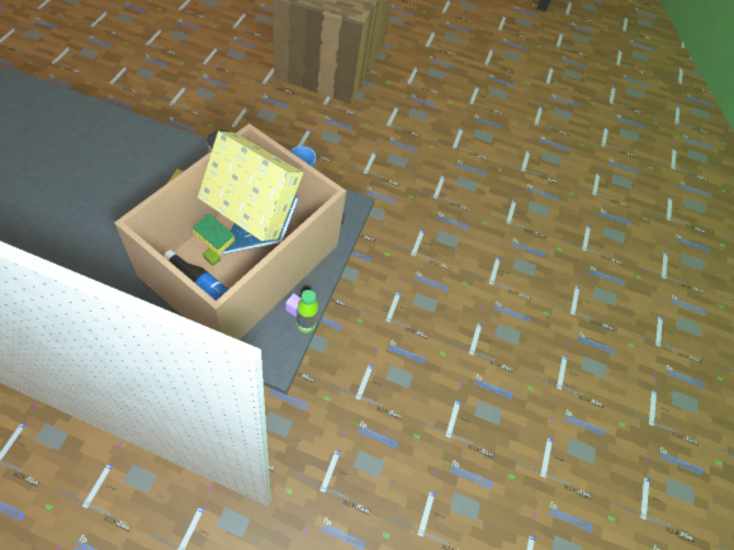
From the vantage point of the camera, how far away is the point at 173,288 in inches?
44.69

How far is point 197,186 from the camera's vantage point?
1.242m

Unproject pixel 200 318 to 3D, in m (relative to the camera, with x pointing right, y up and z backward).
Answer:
(-0.357, -0.094, -1.151)

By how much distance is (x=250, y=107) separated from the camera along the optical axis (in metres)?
2.653

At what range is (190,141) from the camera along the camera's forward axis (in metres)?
1.521

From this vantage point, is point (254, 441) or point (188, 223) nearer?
point (254, 441)

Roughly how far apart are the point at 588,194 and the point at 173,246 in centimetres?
202.9

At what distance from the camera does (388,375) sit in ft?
6.700

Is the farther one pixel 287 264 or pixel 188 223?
pixel 188 223

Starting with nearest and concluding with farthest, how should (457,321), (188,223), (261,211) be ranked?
(261,211), (188,223), (457,321)

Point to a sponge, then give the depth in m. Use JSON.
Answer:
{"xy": [213, 233], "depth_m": 1.281}

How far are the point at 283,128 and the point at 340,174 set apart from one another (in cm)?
38.4

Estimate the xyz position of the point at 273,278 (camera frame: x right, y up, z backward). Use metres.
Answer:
(-0.204, -0.006, -1.176)

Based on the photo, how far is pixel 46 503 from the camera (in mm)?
1654

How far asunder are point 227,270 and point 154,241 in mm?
188

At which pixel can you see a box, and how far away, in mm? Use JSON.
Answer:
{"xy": [249, 185], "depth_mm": 1167}

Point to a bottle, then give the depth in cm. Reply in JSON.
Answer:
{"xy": [307, 312], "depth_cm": 118.7}

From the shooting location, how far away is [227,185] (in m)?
1.195

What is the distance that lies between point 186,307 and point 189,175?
0.966 ft

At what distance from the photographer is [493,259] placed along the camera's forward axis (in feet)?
7.807
